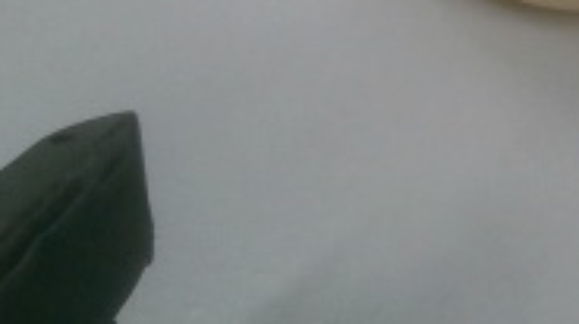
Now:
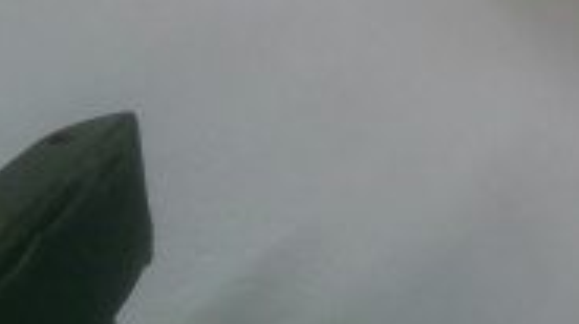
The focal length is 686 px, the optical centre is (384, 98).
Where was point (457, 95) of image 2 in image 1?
[443, 145]
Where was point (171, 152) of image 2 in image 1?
[162, 209]
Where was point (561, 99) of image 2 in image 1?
[546, 145]
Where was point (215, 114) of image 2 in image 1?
[206, 170]
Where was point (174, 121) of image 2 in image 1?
[166, 178]
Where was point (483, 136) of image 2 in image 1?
[468, 185]
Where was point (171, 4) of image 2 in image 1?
[163, 61]
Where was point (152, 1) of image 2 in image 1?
[145, 59]
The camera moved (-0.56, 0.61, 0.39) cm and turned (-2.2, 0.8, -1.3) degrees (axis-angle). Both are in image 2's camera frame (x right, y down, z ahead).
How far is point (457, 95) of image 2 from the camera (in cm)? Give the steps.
Same point in image 1: (443, 145)
Lens distortion: small
Without the rotation = (443, 145) rotated by (2.2, -0.8, 1.3) degrees = (432, 120)
Shift in x = 432 - 457 = -25 px
Pixels from centre = 432 - 384 = 48 px
Depth = (focal length × move right - pixels from centre × move ahead) / shift = (686 × (-0.56) - 48 × 0.39) / (-25) = (-384.16 - 18.72) / (-25) = -402.88 / (-25) = 16.1 cm
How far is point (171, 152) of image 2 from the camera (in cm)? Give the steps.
Same point in image 1: (162, 209)
Lens distortion: small
Without the rotation = (162, 209) rotated by (2.2, -0.8, 1.3) degrees = (150, 177)
Shift in y = 177 - 152 = 25 px
Pixels from centre = 177 - 98 = 79 px
Depth = (focal length × move down - pixels from centre × move ahead) / shift = (686 × 0.61 - 79 × 0.39) / 25 = (418.46 - 30.81) / 25 = 387.65 / 25 = 15.5 cm
